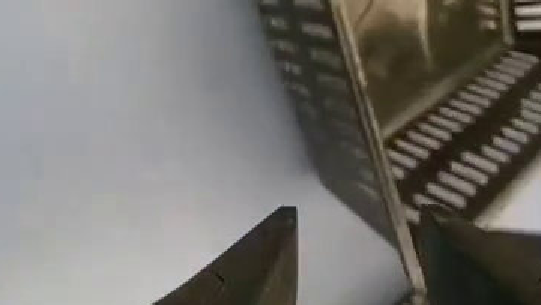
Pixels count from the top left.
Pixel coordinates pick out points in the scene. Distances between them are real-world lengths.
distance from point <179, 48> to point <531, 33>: 162 millimeters.
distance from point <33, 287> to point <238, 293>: 95 millimeters.
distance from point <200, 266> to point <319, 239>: 53 millimeters.
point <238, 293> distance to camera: 66 millimeters.
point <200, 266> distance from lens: 168 millimeters.
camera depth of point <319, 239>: 199 millimeters.
